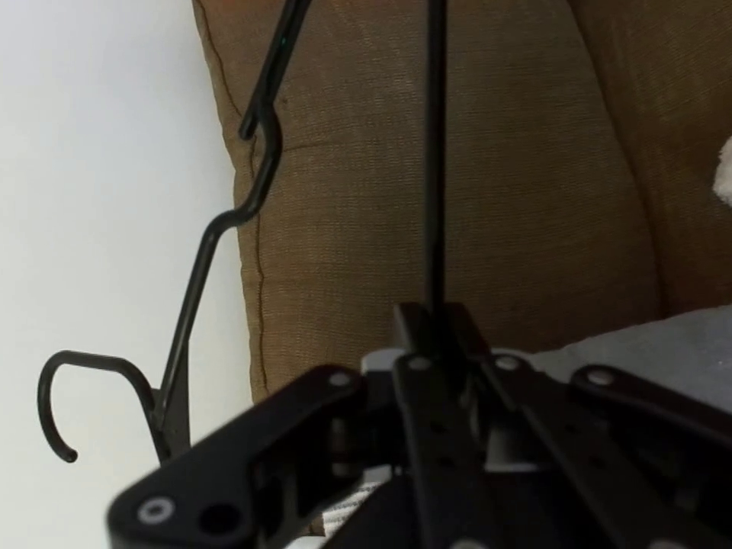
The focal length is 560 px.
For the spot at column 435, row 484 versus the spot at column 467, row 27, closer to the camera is the spot at column 435, row 484.
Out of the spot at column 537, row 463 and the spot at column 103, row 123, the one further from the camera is the spot at column 103, row 123.
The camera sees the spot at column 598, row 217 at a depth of 63.7 cm.
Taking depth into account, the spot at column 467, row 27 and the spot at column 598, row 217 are 25.9 cm apart.
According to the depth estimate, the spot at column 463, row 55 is 63.1 cm from the camera.
